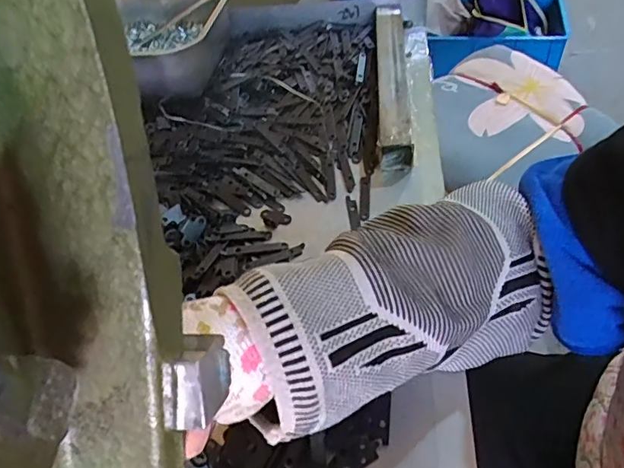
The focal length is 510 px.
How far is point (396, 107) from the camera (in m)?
0.510
